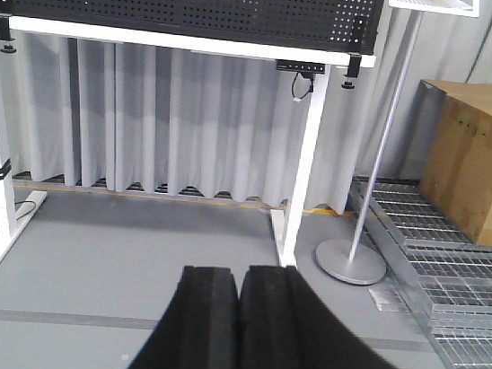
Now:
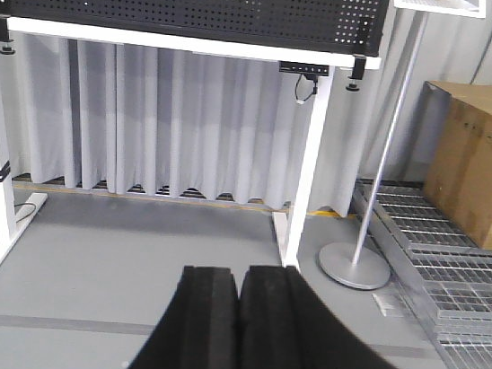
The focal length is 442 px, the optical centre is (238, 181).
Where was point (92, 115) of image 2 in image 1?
[91, 113]
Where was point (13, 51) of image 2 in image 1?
[14, 50]
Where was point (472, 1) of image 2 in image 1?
[466, 0]
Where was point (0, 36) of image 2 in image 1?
[2, 35]
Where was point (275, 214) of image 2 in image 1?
[272, 211]
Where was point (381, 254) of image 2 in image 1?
[376, 250]
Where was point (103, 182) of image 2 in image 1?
[103, 180]
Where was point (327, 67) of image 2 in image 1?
[323, 65]
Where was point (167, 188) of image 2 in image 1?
[165, 186]
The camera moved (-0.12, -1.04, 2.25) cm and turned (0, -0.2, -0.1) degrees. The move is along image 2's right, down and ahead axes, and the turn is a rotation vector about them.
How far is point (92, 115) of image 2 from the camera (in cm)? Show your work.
In image 1: (91, 113)
Lens distortion: small
Corrected for the turn = (91, 113) rotated by (0, 0.2, 0.1) degrees = (93, 113)
Shift in y = 113 - 115 = -2 px, too small to triangulate
Depth by eye: about 190.7 cm
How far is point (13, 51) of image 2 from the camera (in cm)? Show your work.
In image 1: (14, 50)
Lens distortion: small
Corrected for the turn = (14, 50) rotated by (0, 0.2, 0.1) degrees = (16, 50)
Shift in x = 16 - 13 = 3 px, too small to triangulate
Depth by eye: about 112.1 cm
